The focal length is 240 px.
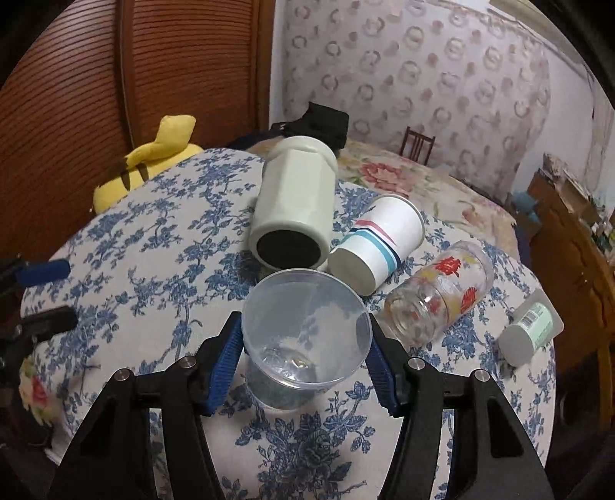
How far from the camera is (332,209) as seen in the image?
0.211m

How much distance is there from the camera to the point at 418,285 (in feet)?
0.542

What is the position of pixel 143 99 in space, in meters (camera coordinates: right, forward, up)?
(-0.546, 0.545, 0.539)

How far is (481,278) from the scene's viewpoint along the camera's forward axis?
6.36 inches

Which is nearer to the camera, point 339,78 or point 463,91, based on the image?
point 463,91

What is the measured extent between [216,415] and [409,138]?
81.00 inches

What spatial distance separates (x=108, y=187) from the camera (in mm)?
459

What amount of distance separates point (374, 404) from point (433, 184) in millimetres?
1141

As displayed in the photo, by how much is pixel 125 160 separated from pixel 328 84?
179.1 cm

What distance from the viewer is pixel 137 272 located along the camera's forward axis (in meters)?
0.206

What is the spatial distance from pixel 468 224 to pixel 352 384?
934mm

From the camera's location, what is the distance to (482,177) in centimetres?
144.9

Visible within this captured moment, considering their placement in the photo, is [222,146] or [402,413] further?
[222,146]

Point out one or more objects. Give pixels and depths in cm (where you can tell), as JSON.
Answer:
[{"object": "clear cup", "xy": [306, 331]}, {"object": "mug", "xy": [294, 208], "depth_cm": 18.1}, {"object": "bed", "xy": [397, 182], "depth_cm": 95.8}]

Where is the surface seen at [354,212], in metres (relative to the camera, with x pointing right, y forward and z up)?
(0.071, 0.302, 0.056)

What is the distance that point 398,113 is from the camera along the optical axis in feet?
5.015

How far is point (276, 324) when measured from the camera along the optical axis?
103 millimetres

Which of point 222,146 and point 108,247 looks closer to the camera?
point 108,247
